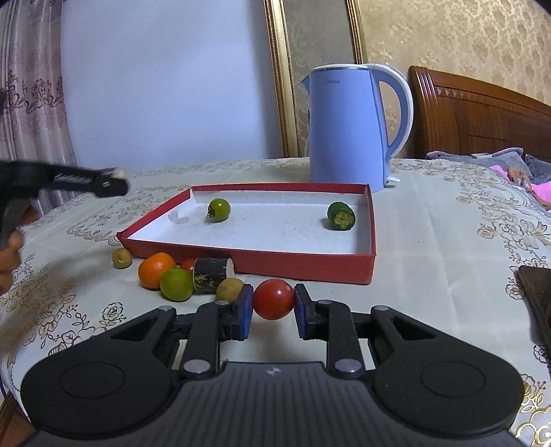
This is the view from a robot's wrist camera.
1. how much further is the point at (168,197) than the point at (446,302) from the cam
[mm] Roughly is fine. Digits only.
364
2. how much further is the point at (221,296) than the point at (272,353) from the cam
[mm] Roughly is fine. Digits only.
39
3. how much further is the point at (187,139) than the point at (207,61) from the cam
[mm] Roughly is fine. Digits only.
170
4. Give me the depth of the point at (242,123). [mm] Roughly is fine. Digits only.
1118
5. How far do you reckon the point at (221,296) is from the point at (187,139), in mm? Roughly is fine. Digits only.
1136
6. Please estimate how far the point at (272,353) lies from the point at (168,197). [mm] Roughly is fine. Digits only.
475
